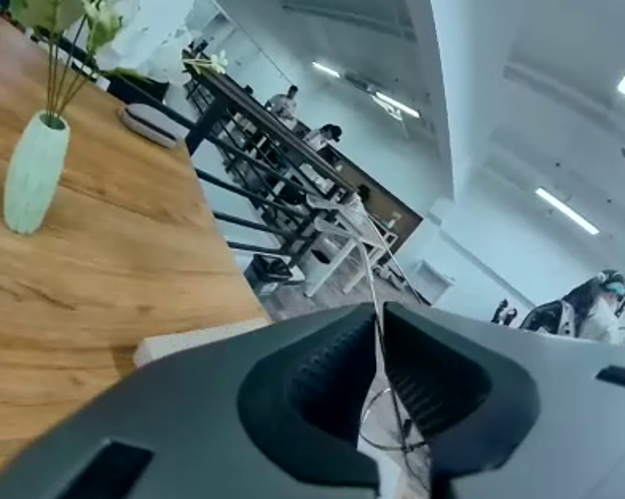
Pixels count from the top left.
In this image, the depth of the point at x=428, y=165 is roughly 4.77 metres.
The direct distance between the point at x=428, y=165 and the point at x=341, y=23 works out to 3.61 metres.
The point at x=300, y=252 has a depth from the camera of 2.17 metres.
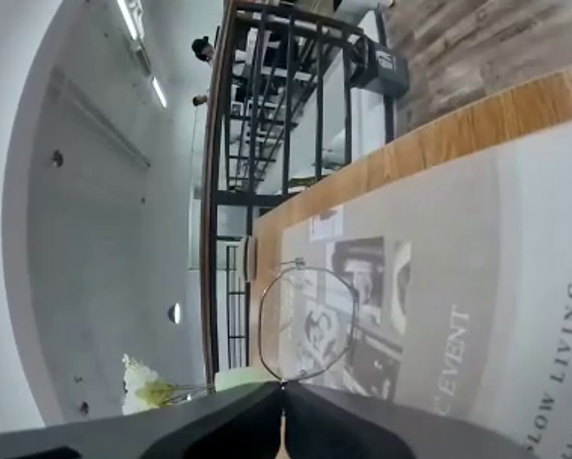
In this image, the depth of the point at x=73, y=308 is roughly 2.77 metres.
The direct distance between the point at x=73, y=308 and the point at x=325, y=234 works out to 4.57 metres.
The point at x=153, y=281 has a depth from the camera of 5.98 metres.
